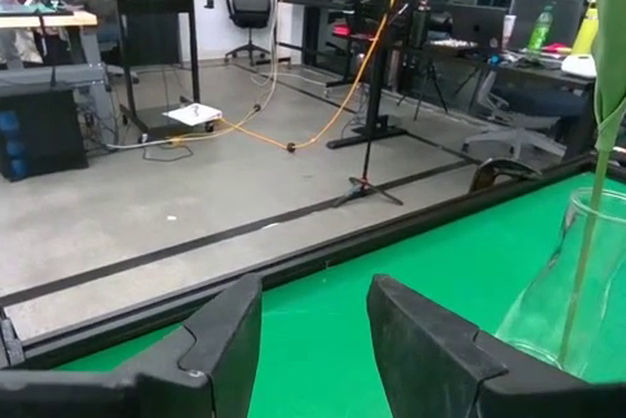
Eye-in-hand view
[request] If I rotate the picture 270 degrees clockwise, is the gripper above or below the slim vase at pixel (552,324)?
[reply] below
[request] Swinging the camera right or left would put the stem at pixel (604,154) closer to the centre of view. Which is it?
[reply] right
